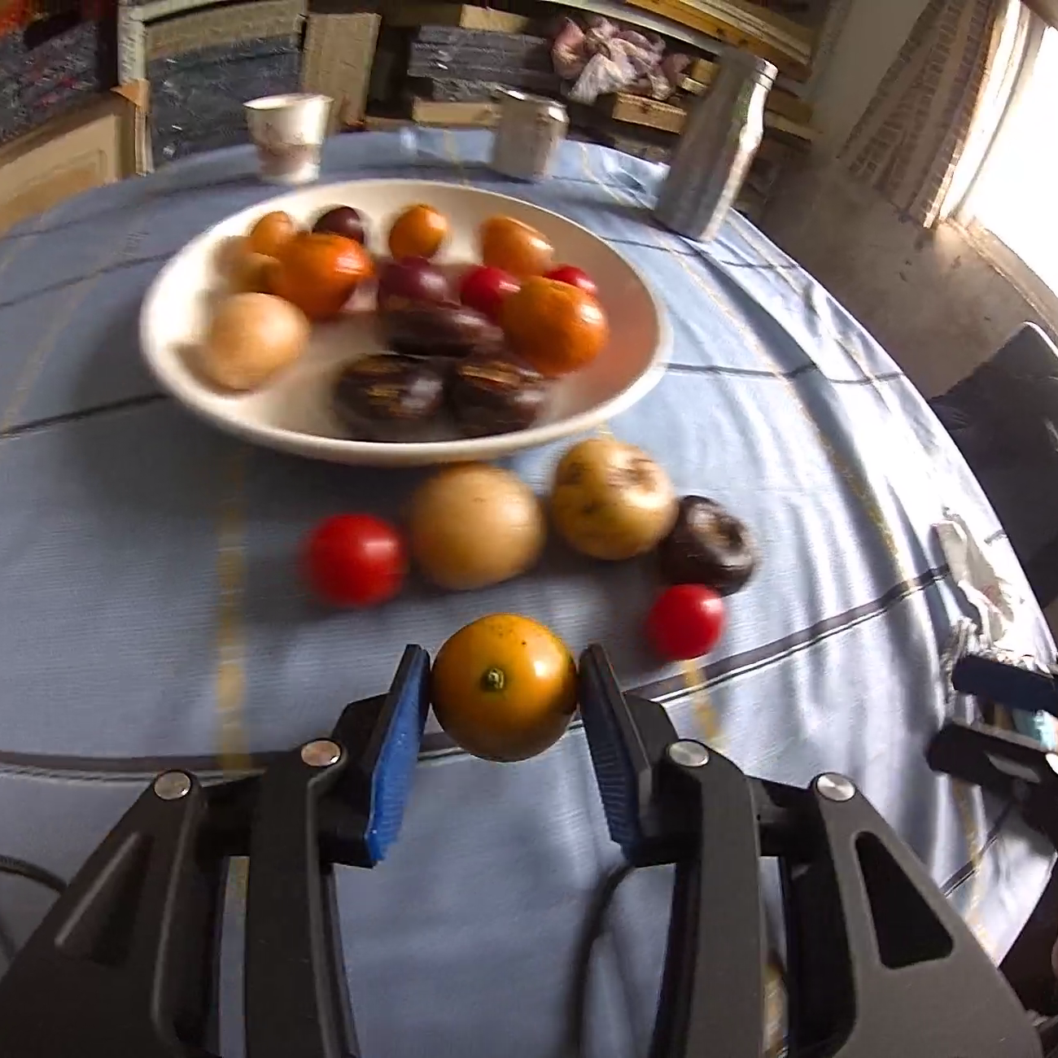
Query: Distance between the dark purple fruit located at <707, 544> and the white bowl located at <198, 400> please
Use mm. A rough figure will do.
Result: 188
Query: Could you tell me whether the mottled yellow fruit located at <614, 497> would fit into a gap 21 millimeters wide?
Result: No.
Query: What does the tan round fruit located at <477, 526> measure across? Use mm. A rough figure will do.
Result: 44
Query: how far the small red tomato located at <682, 619> from the yellow-orange fruit located at <505, 684>
Use mm. A rough figure will do.
Result: 77
Query: Can you tell how far the dark purple fruit located at <707, 544> is from the camera? Use mm. A rough figure will do.
Result: 173
Query: what's the real distance the mottled yellow fruit located at <614, 497> to the tan round fruit located at <477, 526>
Use mm. A rough figure will do.
Result: 45
